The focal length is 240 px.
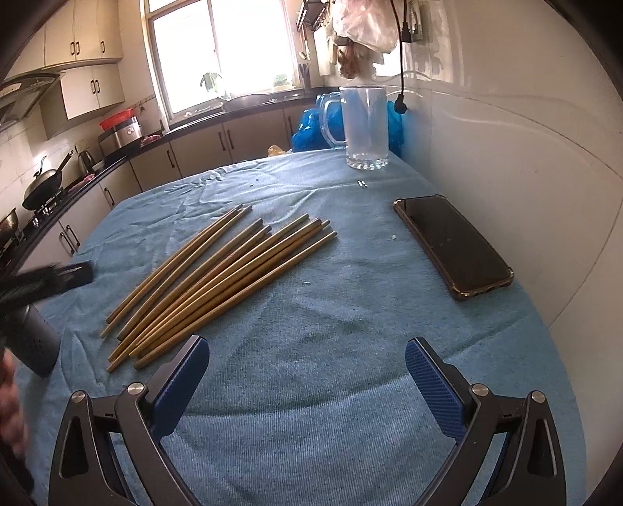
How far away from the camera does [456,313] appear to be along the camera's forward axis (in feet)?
0.546

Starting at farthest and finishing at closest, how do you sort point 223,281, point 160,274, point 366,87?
point 366,87 > point 160,274 > point 223,281

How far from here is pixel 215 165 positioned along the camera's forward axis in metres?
1.363

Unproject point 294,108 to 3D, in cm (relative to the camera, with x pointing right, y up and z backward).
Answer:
(-9.1, 83.7, -120.3)

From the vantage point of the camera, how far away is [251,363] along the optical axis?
15.6 cm

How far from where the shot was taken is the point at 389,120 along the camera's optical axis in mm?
583

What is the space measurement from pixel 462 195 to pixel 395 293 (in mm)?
352

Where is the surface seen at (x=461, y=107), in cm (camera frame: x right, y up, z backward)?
(28.0, 27.8, -32.2)

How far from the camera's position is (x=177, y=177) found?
53.63 inches

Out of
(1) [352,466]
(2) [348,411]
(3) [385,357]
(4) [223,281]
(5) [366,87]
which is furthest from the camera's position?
(5) [366,87]

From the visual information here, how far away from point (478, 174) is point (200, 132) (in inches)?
56.16

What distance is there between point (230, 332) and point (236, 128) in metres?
1.380

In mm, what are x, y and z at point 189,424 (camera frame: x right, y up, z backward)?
(-84, -117, -118)

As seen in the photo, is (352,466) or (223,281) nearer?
(352,466)

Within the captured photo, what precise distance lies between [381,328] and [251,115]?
1.399 meters

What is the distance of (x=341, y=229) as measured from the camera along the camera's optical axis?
0.876 feet

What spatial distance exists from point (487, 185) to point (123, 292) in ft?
1.865

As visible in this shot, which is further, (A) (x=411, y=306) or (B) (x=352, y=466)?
(A) (x=411, y=306)

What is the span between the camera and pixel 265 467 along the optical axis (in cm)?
9.6

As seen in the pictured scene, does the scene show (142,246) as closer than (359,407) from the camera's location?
No

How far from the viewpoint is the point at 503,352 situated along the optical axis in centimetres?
12.8

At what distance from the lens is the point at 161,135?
1290mm

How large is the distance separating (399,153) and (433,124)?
8.69 inches
